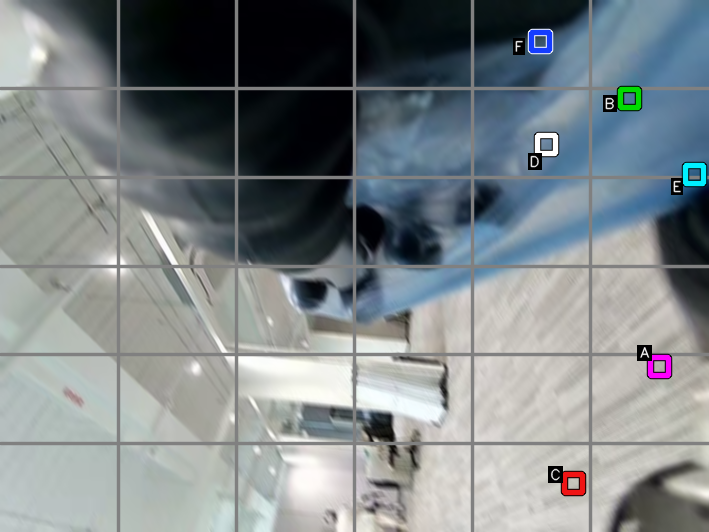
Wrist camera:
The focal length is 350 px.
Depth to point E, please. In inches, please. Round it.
3
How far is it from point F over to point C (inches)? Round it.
69
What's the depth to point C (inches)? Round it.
53
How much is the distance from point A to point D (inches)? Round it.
53
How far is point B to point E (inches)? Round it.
1
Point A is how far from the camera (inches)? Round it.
40
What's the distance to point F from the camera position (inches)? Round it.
2
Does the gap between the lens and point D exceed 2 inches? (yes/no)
yes
